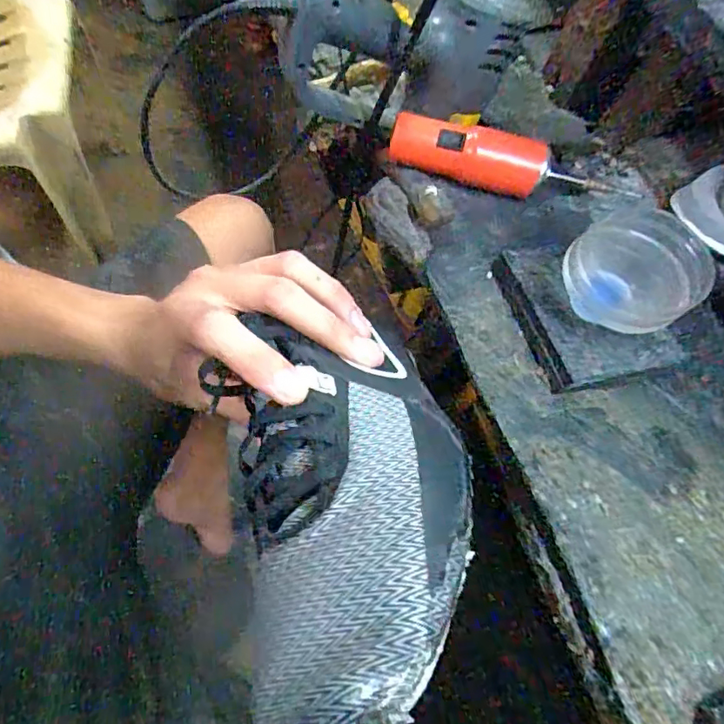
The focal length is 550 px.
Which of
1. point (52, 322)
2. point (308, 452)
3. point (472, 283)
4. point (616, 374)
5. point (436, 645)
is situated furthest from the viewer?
point (472, 283)

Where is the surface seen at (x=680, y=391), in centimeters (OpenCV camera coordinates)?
(21.6, 1.5, 43.0)

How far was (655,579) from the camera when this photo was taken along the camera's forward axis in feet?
1.232

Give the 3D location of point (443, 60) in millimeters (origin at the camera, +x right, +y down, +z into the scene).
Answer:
(64, -251, 448)

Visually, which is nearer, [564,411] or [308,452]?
[308,452]

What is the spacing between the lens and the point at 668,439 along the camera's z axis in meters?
0.416

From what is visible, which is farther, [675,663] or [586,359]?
[586,359]

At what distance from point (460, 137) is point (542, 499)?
27.1 cm

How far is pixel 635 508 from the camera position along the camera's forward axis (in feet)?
1.280

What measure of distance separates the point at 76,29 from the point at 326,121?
0.563m

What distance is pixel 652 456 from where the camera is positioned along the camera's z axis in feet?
1.338

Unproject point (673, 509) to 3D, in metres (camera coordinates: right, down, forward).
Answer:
(0.191, 0.088, 0.395)

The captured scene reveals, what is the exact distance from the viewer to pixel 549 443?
1.305ft

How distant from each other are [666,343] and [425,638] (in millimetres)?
336

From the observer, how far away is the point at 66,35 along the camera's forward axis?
2.544 ft

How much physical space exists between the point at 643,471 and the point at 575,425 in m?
0.048

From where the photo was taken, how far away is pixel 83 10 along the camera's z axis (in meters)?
0.736

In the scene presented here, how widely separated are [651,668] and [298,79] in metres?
0.488

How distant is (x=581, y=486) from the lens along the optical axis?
39.0cm

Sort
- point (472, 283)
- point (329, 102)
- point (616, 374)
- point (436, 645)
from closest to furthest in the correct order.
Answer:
point (436, 645) → point (616, 374) → point (472, 283) → point (329, 102)

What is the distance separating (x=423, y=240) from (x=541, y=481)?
20.2 centimetres

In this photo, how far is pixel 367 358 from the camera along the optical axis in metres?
0.264
